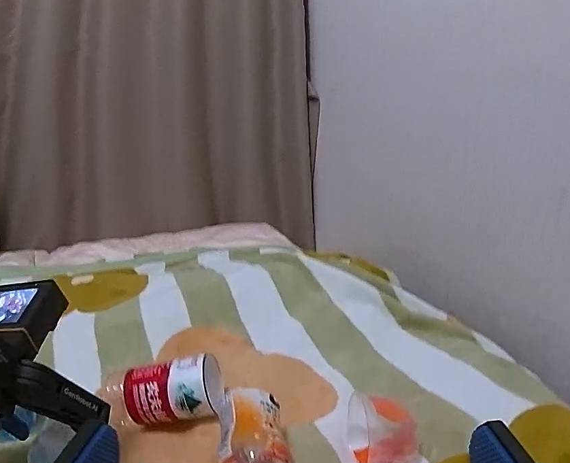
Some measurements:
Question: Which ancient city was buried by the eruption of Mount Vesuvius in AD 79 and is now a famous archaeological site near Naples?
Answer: The city was Pompeii.

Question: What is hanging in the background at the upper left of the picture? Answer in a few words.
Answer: A grey-brown curtain

Question: I need to know which is nearer the camera, the white wall at (564, 115) or the spot at (389, 437).
Answer: the spot at (389, 437)

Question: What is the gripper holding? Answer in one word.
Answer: Nothing

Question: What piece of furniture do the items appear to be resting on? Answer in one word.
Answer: Bed

Question: Please report the distance between the lens and the surface at (1, 54). (in millimetres)
Answer: ~899mm

Question: Can you estimate how far the surface at (224, 60) is from the white wall at (564, 115) in millimetres?
Answer: ~938mm

